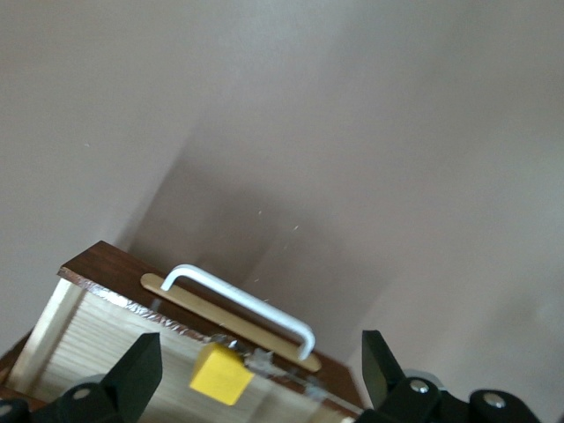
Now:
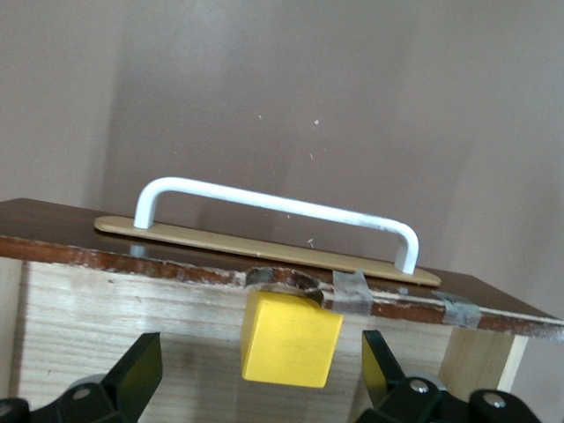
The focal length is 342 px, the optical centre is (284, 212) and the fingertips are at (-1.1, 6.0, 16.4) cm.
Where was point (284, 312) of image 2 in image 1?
[224, 359]
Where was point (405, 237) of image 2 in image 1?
[305, 339]
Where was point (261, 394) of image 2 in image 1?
[196, 395]
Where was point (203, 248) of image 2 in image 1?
[192, 312]
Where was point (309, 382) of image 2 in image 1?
[224, 400]
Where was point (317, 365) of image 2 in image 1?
[231, 393]
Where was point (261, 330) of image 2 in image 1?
[208, 364]
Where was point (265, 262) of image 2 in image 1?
[223, 330]
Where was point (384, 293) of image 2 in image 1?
[278, 369]
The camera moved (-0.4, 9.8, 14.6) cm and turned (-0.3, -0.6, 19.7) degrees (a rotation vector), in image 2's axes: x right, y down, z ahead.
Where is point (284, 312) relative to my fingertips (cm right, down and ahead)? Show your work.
Same point in image 1: (224, 359)
Lens distortion: small
Corrected for the turn = (224, 359) rotated by (0.3, 0.6, -19.7) degrees = (280, 368)
Shift in y = 368 - 312 = 56 px
Pixels from centre = 368 - 212 = 156 px
Depth = (focal length * move down - pixels from centre * move ahead) / shift = (342 * 9.8 - 156 * 14.6) / 56 = (3351.6 - 2277.6) / 56 = 1074 / 56 = 19.2 cm
Right of the camera = (x - centre x) * depth / focal length = (284 - 284) * 19.2 / 342 = 0.0 cm
Down from the camera = (y - centre y) * depth / focal length = (312 - 212) * 19.2 / 342 = 5.6 cm
From the fingertips = (right, down, depth) - fingertips = (0.0, 5.6, 19.2) - (-1.1, 6.0, 16.4) = (1.1, -0.4, 2.8) cm
Would the fingertips close on that exact spot? no
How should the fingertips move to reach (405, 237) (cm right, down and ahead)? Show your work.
Same point in image 1: (305, 339)
Lens distortion: small
Corrected for the turn = (305, 339) rotated by (0.3, 0.6, -19.7) degrees = (350, 322)
Shift in y = 322 - 237 = 85 px
Pixels from centre = 322 - 212 = 110 px
Depth = (focal length * move down - pixels from centre * move ahead) / shift = (342 * 9.8 - 110 * 14.6) / 85 = (3351.6 - 1606) / 85 = 1745.6 / 85 = 20.5 cm
Right of the camera = (x - centre x) * depth / focal length = (405 - 284) * 20.5 / 342 = 7.3 cm
Down from the camera = (y - centre y) * depth / focal length = (237 - 212) * 20.5 / 342 = 1.5 cm
From the fingertips = (right, down, depth) - fingertips = (7.3, 1.5, 20.5) - (-1.1, 6.0, 16.4) = (8.4, -4.5, 4.1) cm
Would the fingertips close on that exact spot? no
